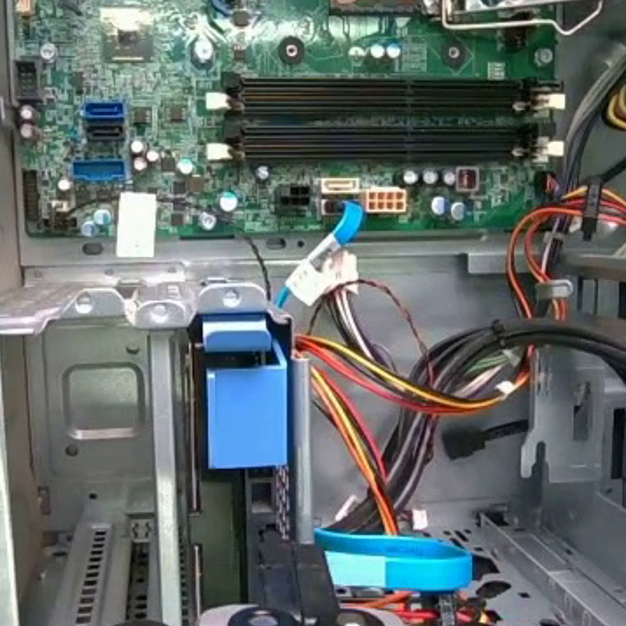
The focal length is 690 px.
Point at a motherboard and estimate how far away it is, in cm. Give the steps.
Position in the image: (235, 55)
Edges: (14, 59), (553, 59)
Size in pixels = 553 - 14 = 539 px
Actual size ≈ 24.4 cm
Distance = focal length · actual size / size in pixels = 690 · 24.4 / 539 = 31.2 cm
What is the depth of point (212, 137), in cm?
30.7
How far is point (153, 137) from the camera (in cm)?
30.5
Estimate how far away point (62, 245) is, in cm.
31.3
